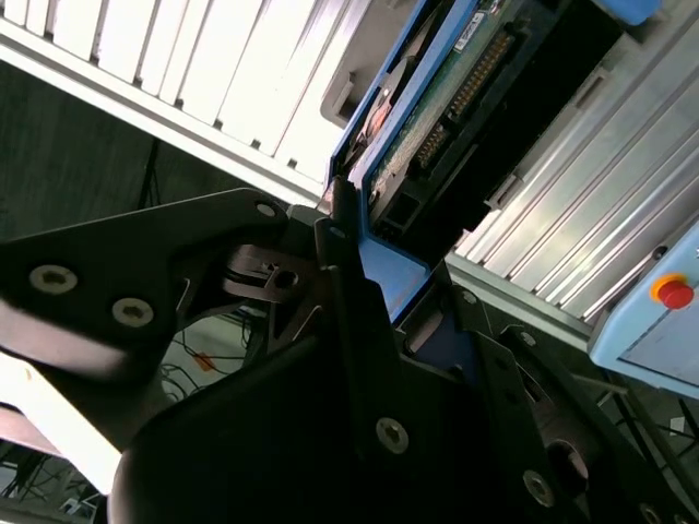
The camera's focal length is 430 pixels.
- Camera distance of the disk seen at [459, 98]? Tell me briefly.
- 11.6 cm.
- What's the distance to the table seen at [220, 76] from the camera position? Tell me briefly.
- About 39.1 cm from the camera.
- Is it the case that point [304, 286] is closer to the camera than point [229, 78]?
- yes
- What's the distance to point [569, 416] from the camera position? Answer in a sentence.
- It's about 10.2 cm away.
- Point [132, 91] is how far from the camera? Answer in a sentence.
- Its depth is about 39.8 cm.
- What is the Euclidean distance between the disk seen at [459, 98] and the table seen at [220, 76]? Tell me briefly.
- Close to 33.6 cm.
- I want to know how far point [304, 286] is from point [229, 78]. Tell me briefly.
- About 34.3 cm apart.
